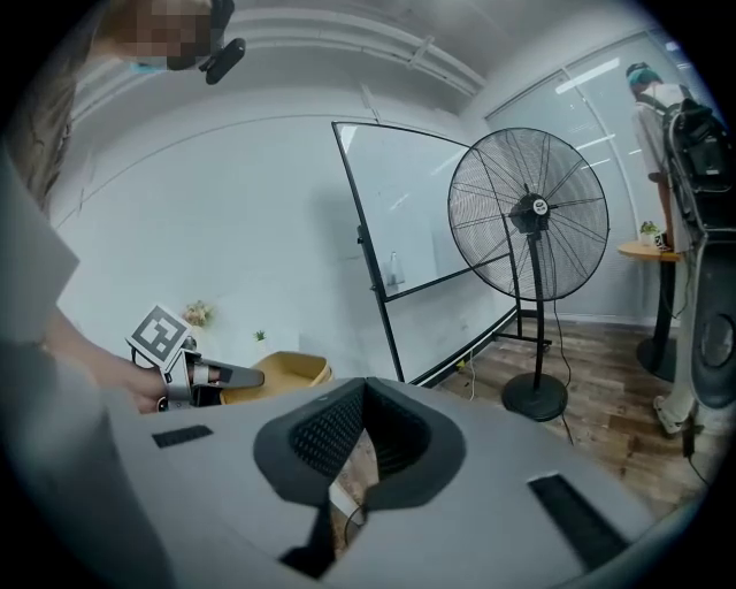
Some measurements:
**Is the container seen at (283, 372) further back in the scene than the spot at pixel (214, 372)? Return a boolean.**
True

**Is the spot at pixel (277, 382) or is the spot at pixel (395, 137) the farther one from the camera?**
spot at pixel (395, 137)

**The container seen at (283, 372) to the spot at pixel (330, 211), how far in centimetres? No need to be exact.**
92

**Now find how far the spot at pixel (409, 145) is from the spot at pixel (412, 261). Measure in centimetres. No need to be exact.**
70

